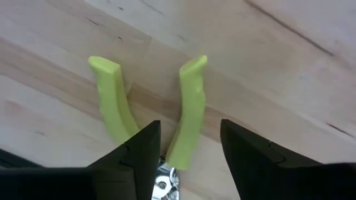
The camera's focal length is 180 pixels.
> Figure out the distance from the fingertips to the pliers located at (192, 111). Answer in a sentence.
That's about 1.3 cm.
